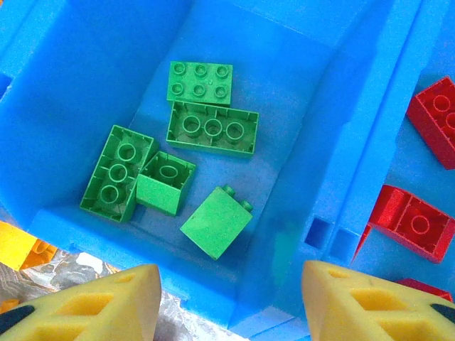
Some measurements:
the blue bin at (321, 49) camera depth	23.5 centimeters.
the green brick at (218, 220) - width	3.8 centimeters.
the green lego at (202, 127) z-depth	20.7 centimeters.
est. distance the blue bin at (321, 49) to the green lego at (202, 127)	12.5 centimeters.
